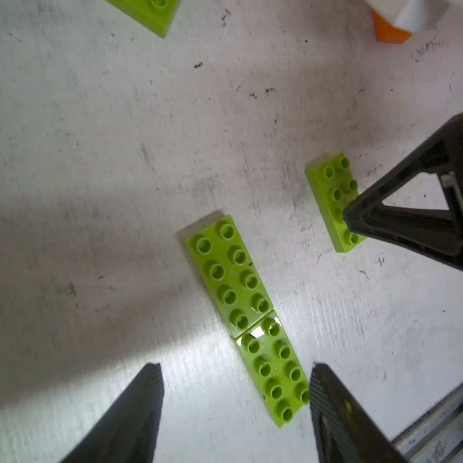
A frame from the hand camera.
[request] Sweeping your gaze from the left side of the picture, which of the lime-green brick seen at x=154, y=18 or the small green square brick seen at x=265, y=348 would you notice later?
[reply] the small green square brick
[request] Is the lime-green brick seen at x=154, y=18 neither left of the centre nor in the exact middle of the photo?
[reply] no
